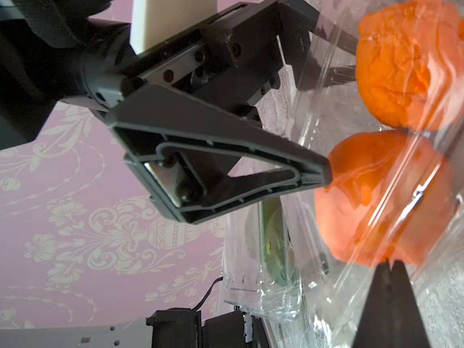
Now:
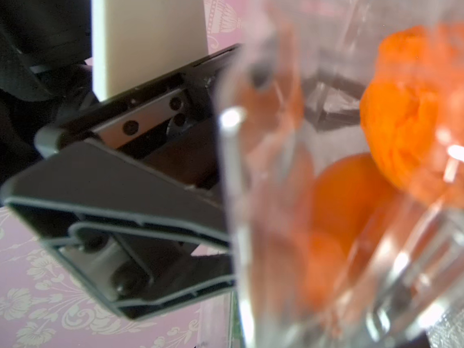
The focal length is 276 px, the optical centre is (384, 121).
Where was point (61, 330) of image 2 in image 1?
[88, 270]
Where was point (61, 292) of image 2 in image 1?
[83, 237]
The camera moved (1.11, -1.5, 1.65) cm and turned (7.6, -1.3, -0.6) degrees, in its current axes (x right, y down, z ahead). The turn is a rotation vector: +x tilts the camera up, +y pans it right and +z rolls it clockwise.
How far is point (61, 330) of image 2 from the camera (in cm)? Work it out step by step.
In image 1: (88, 270)
Lens distortion: small, but non-square pixels can throw off triangulation
Estimated depth: about 51.9 cm
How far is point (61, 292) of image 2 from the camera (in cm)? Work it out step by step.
In image 1: (83, 237)
Lens distortion: small, but non-square pixels can throw off triangulation
Estimated depth: about 51.3 cm
